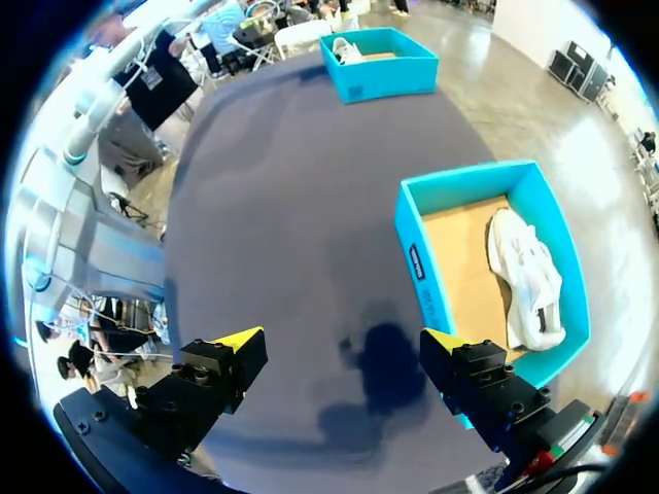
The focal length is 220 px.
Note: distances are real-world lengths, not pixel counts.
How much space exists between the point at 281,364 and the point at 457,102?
2272mm

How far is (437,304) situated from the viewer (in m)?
0.265

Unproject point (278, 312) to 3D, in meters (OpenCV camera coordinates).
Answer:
(-0.129, 0.117, 0.405)

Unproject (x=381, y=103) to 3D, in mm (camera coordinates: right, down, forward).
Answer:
(111, -438, 519)

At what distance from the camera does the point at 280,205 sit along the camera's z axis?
1.531 ft

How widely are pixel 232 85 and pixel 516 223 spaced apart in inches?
47.78

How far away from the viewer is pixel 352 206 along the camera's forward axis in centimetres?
44.1

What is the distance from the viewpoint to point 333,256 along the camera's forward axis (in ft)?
1.373

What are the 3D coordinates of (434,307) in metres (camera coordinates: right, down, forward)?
(0.128, 0.077, 0.282)

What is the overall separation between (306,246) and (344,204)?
118 mm

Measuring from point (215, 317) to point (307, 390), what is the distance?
261 mm

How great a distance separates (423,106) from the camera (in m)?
0.499

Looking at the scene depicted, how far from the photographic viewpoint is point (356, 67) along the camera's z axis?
0.409m

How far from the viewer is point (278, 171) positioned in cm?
49.5

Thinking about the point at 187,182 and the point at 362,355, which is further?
the point at 187,182

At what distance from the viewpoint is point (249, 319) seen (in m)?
0.409

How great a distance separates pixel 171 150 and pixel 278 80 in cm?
70.9

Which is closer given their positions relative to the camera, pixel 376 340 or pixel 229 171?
pixel 376 340

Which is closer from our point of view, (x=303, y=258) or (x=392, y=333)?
(x=392, y=333)

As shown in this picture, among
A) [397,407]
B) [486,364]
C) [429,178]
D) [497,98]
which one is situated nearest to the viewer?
[486,364]

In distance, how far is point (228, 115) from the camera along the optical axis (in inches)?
24.46

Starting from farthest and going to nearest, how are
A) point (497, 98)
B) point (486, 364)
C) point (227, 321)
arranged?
point (497, 98) → point (227, 321) → point (486, 364)

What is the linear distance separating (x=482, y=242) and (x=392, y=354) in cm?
28.3
